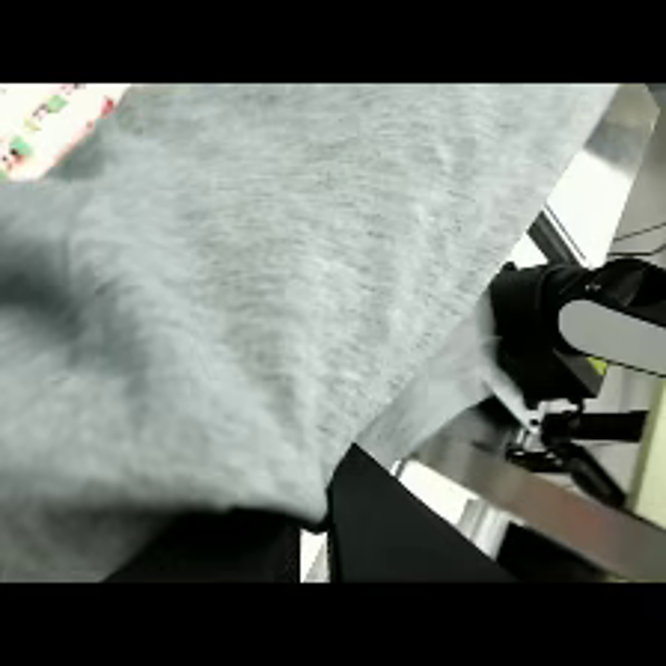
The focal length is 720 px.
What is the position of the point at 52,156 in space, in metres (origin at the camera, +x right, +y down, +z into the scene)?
(-0.165, -0.120, 0.455)

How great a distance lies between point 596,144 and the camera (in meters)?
0.828

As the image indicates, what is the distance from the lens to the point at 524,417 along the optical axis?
0.678m

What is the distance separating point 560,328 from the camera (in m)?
0.614

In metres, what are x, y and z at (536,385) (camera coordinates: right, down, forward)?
(0.213, 0.039, 0.673)

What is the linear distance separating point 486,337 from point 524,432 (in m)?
0.105

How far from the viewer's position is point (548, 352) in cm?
64.1

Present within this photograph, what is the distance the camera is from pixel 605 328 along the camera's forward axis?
1.898 feet

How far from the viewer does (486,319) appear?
66.2cm

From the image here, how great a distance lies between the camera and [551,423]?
2.319 feet

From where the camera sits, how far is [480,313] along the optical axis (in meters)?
0.659

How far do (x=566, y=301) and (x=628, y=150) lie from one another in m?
0.378

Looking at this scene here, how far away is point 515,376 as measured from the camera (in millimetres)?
677

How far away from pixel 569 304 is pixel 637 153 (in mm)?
402

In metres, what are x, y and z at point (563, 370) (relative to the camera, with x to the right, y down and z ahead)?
(0.228, 0.024, 0.645)
